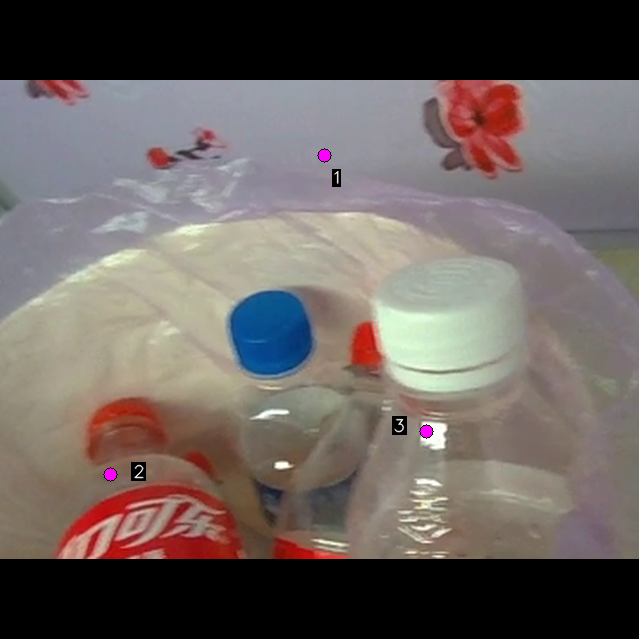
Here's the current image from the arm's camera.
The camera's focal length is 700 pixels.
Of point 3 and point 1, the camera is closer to point 3.
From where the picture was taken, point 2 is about 25.4 cm away.
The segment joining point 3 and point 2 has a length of 14.3 cm.
